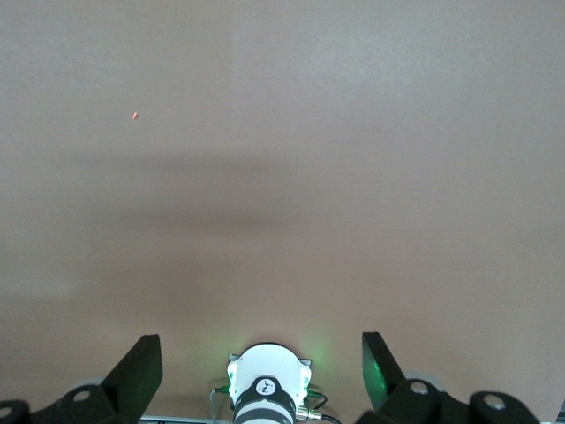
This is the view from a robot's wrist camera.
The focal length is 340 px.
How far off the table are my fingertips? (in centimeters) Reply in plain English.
The drop is 50.0 centimeters.
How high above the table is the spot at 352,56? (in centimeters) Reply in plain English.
Its height is 0.0 centimeters.
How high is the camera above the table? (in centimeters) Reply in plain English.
It's 63.5 centimeters up.
